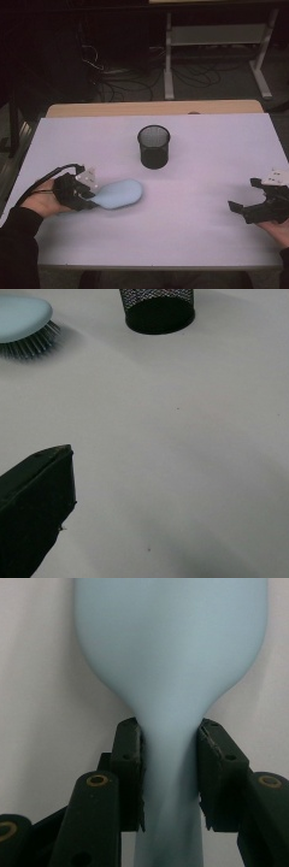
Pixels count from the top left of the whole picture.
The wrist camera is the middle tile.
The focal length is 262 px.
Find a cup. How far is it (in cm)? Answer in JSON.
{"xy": [157, 310], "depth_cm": 27.9}
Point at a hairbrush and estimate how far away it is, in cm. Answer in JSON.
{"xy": [5, 319], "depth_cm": 26.2}
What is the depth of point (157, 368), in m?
0.248
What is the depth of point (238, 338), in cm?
26.9
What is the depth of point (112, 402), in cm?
22.4
